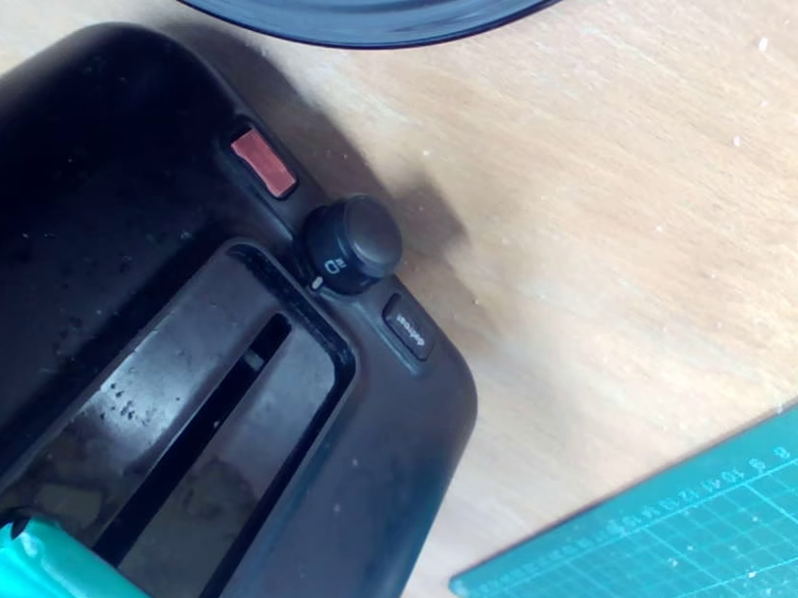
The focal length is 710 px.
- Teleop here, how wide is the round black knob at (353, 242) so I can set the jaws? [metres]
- 0.038 metres, roughly.
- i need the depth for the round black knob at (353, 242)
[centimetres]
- Estimated at 27.6 centimetres.
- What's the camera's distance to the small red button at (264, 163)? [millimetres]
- Somewhere near 279 millimetres.
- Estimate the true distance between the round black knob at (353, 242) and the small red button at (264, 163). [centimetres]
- Looks like 4.7 centimetres.
